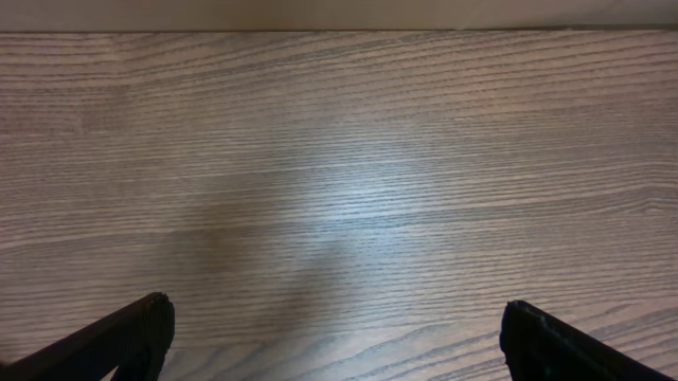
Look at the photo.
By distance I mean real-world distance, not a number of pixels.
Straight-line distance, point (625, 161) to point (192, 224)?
38.9 cm
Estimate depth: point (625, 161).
31.6 cm
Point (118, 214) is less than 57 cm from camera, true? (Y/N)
Y
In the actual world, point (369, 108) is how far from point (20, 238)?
28.9 cm
